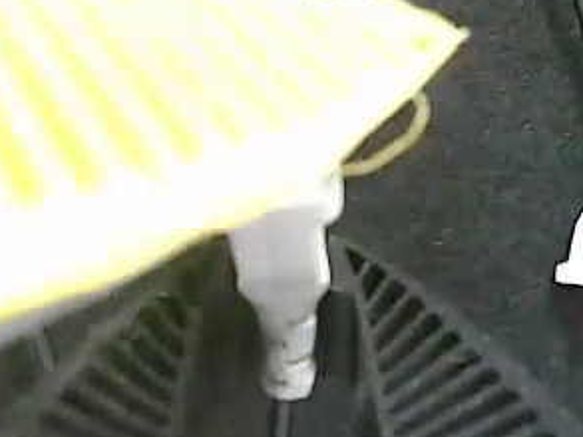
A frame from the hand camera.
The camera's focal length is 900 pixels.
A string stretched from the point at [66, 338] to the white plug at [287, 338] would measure 0.070m.
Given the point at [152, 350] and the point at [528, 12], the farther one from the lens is the point at [528, 12].
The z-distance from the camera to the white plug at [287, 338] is 0.116m.
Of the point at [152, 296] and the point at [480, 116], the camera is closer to the point at [152, 296].
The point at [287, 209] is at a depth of 0.107m.
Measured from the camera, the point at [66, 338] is 0.172m away.
